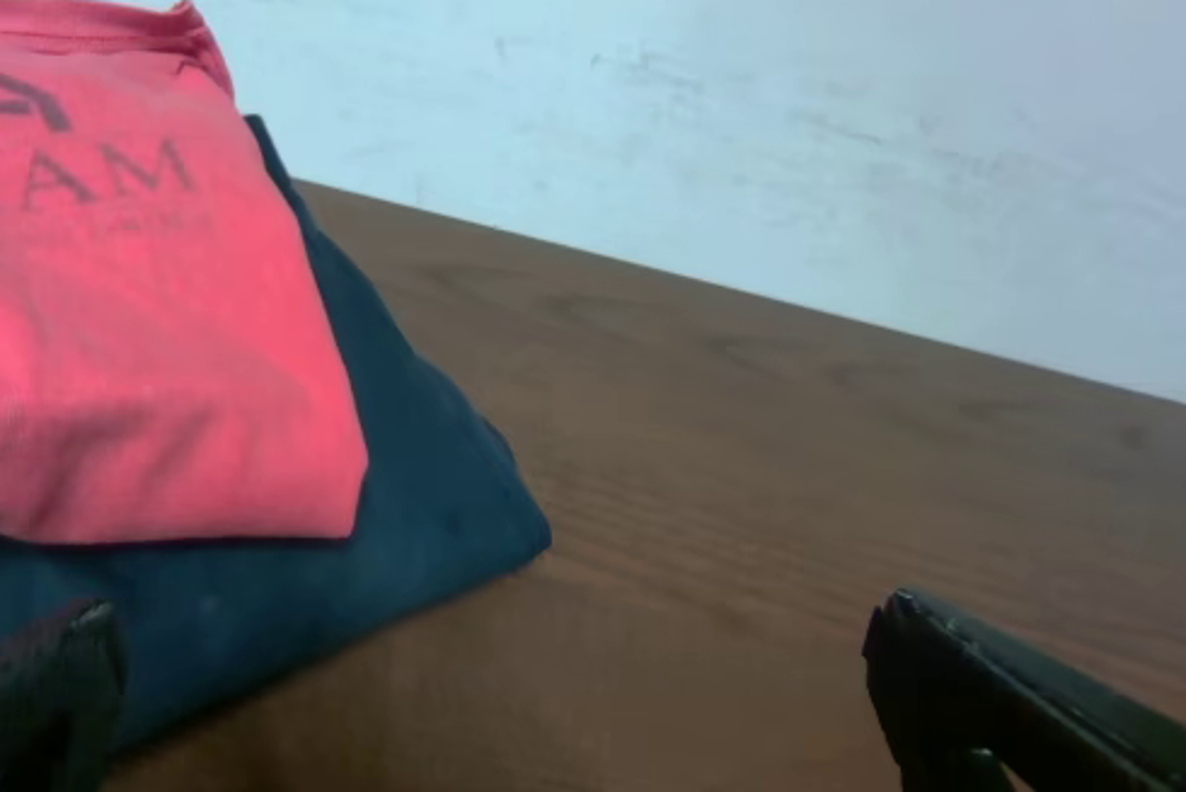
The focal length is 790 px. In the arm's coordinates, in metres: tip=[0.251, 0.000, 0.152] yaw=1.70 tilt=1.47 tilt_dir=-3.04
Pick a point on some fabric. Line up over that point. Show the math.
Fabric: pixel (27, 347)
Spot straight below the gripper: below the picture
Offset right in the picture ~ -0.101 m
Offset up in the picture ~ 0.093 m
Picture right, in the arm's axes = (cos(yaw), sin(yaw)) = (cos(1.70), sin(1.70)) = (-0.129, 0.992)
Picture up, in the arm's axes = (-sin(yaw), cos(yaw)) = (-0.992, -0.129)
Move = offset right * picture right + offset up * picture up = -0.101 * (-0.129, 0.992) + 0.093 * (-0.992, -0.129) = (-0.079, -0.112) m
Goal = tip + move = (0.251, 0.000) + (-0.079, -0.112) = (0.172, -0.112) m
Distance to move = sqrt((-0.079)**2 + (-0.112)**2) = 0.137 m
Lined up to begin with (within 0.02 m)? 0.137 >= 0.02, so no
